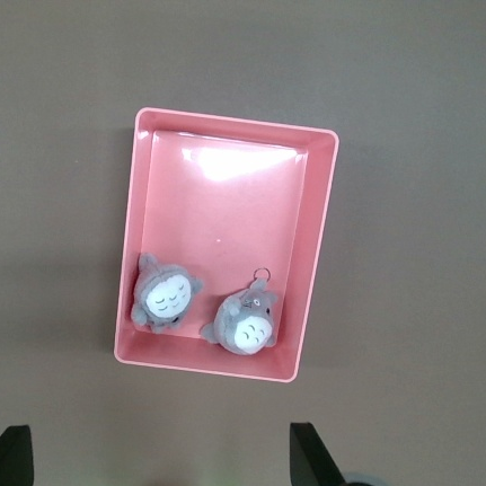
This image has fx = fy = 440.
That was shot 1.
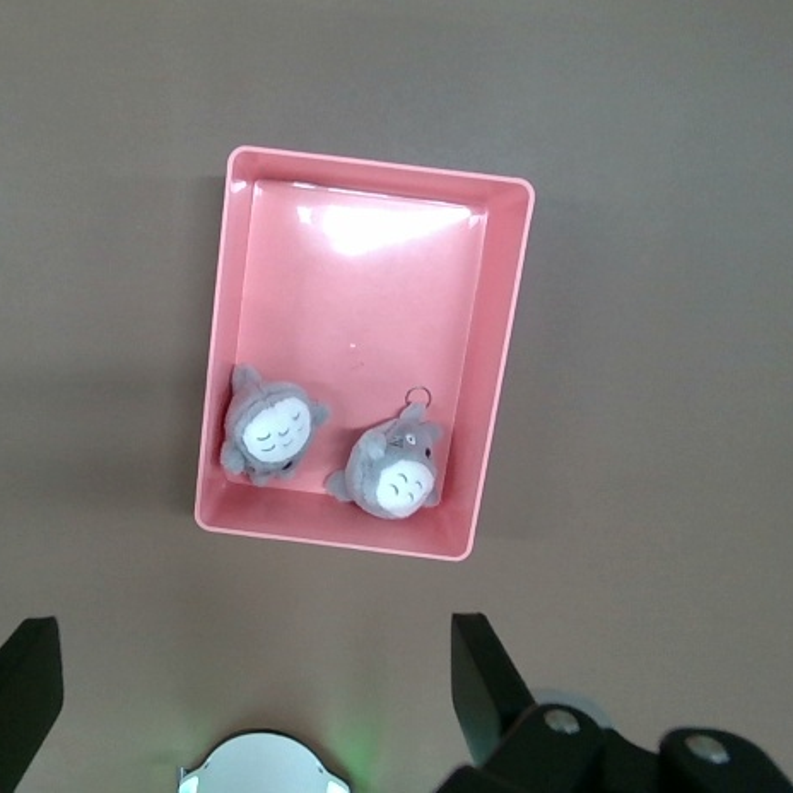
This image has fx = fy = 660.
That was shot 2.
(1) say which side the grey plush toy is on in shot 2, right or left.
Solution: Left
